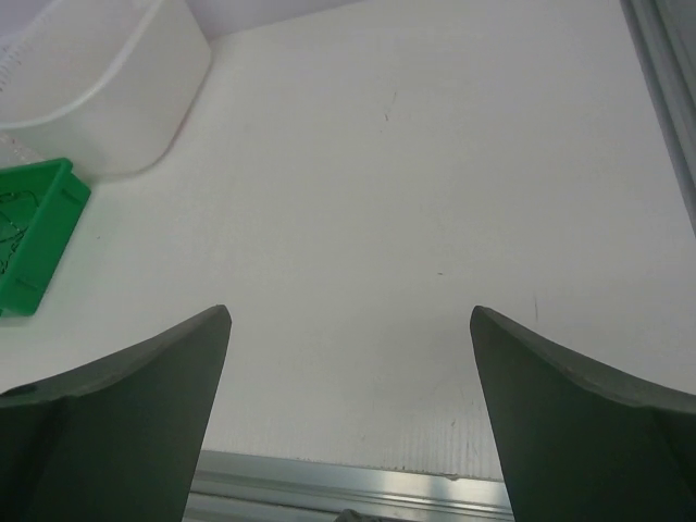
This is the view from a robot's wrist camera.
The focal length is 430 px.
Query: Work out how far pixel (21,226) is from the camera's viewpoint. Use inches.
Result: 27.0 in.
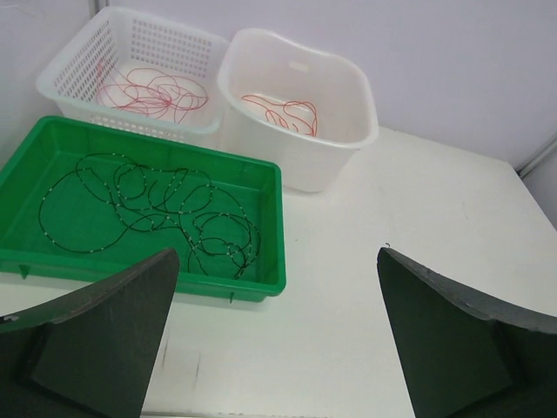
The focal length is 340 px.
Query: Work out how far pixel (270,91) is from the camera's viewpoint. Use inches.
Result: 32.0 in.
